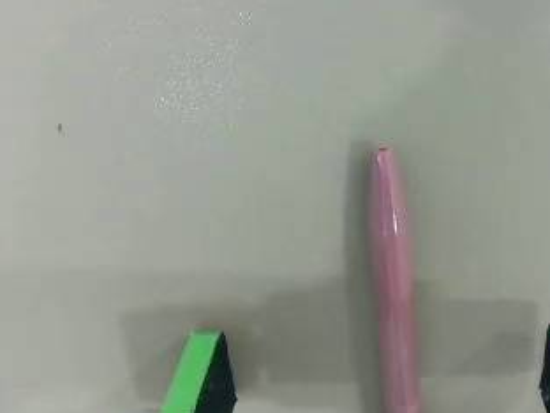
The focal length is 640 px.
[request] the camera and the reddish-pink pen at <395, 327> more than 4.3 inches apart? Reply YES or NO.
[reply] YES
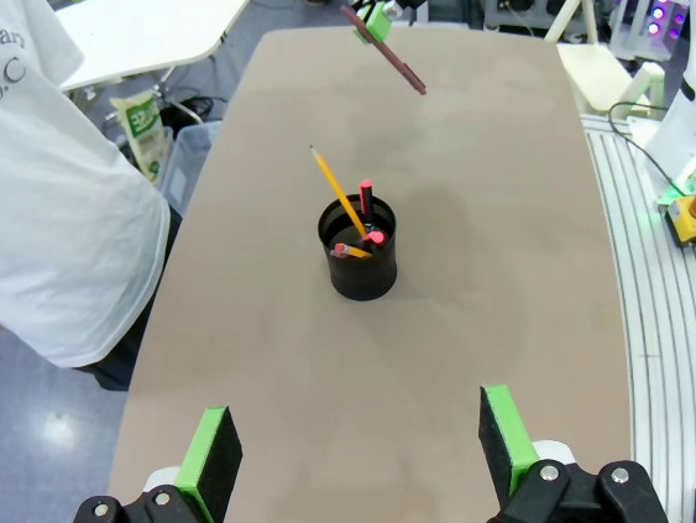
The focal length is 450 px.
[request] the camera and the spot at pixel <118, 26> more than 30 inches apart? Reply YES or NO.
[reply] YES
